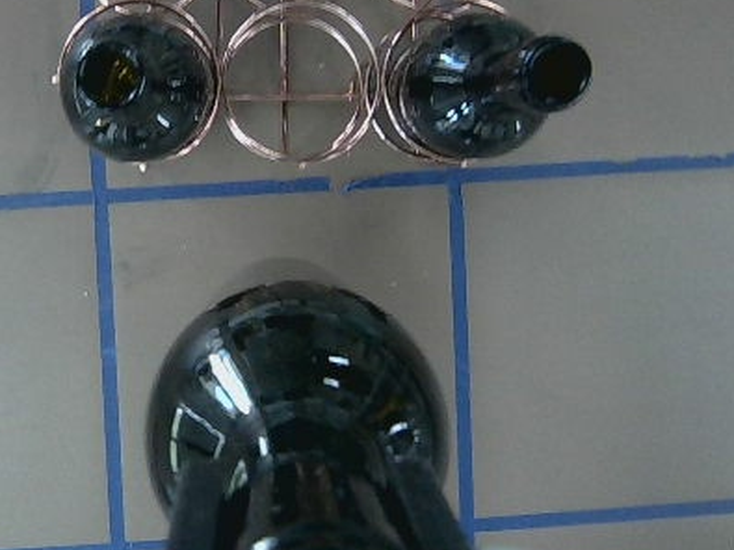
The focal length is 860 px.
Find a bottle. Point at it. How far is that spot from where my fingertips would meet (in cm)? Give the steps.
Where the fingertips would meet: pixel (305, 512), depth ≈ 16.0 cm
Bottle: pixel (478, 88), depth ≈ 39.3 cm
Forward = object depth - fingertip depth = 39.3 - 16.0 = 23.3 cm
Right of the fingertips ≈ 9.5 cm
Down from the fingertips ≈ -10.6 cm
Distance = sqrt(forward^2 + right^2 + down^2) = sqrt(23.3^2 + 9.5^2 + (-10.6)^2) = 27.3 cm
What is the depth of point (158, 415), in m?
0.217
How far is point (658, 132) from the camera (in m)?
0.582
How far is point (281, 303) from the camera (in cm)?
23.1
